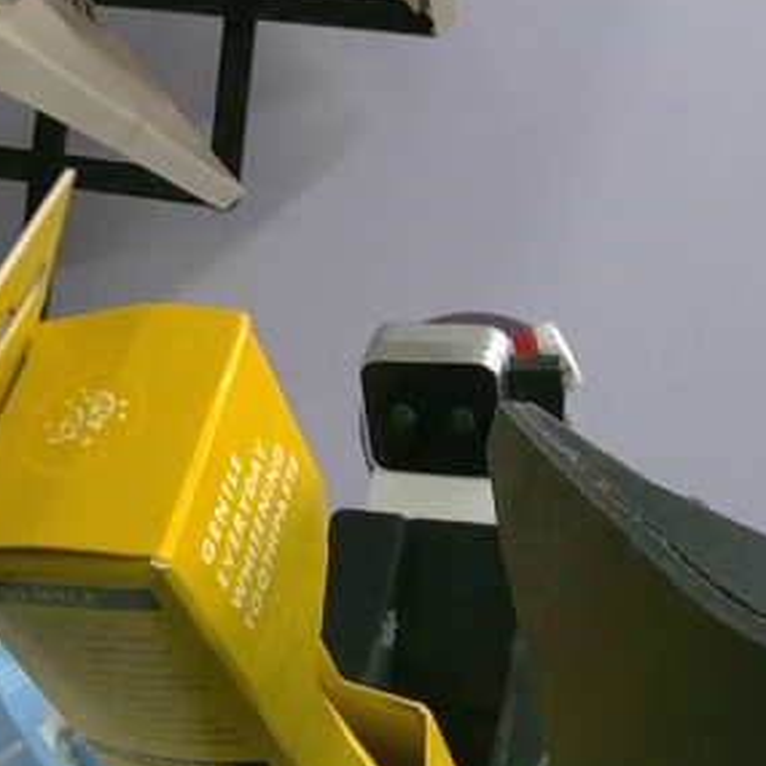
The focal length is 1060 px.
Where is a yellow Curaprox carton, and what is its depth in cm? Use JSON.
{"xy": [124, 493], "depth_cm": 11.2}
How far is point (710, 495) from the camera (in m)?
0.805
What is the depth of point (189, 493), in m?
0.111
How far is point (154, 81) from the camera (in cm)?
81.1
